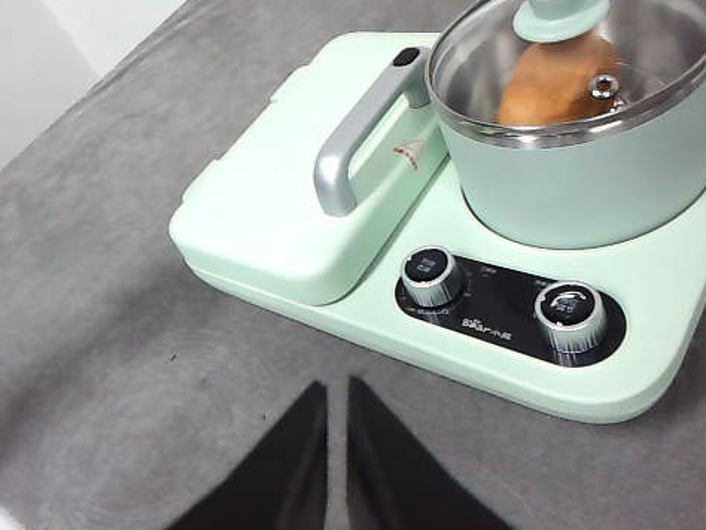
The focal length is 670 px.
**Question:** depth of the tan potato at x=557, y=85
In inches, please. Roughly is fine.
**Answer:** 14 inches.

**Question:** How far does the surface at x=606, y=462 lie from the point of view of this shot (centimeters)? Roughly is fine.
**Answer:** 37 centimeters.

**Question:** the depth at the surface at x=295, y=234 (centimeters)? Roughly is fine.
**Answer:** 44 centimeters.

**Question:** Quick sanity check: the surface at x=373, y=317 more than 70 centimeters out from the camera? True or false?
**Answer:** False.

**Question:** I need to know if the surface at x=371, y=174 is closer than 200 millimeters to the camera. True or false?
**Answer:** False.

